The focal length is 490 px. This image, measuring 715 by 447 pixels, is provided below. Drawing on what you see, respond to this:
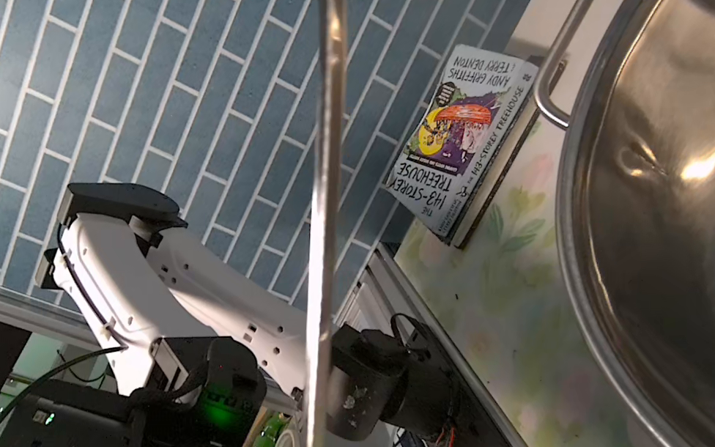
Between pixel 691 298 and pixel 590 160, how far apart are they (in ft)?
0.221

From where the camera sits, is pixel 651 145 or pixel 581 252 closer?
pixel 581 252

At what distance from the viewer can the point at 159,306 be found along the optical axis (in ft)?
1.112

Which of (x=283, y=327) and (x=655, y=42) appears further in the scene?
(x=283, y=327)

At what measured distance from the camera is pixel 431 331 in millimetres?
574

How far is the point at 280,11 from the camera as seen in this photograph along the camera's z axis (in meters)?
0.618

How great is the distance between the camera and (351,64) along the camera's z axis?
2.181ft

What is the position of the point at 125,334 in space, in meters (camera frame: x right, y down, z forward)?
(-0.164, 0.073, 0.333)

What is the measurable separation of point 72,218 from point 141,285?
4.15 inches

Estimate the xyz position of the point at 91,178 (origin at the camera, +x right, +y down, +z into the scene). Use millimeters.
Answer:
(-364, -57, 634)

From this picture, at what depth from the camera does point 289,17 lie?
0.623m

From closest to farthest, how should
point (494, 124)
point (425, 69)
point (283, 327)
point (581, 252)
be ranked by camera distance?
1. point (581, 252)
2. point (283, 327)
3. point (494, 124)
4. point (425, 69)

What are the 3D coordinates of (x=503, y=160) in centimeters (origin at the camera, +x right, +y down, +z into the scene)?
(15.3, -6.4, 55.6)

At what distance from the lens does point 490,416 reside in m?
0.462

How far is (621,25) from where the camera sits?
9.54 inches

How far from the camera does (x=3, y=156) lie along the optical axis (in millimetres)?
598

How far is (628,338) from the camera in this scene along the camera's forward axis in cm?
20.0

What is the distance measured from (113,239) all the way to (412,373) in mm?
291

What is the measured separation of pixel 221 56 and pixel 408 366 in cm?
42.0

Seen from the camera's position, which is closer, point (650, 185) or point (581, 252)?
point (581, 252)

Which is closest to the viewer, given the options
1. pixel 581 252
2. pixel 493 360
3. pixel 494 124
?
pixel 581 252

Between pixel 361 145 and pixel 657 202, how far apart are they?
495mm

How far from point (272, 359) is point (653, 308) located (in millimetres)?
298
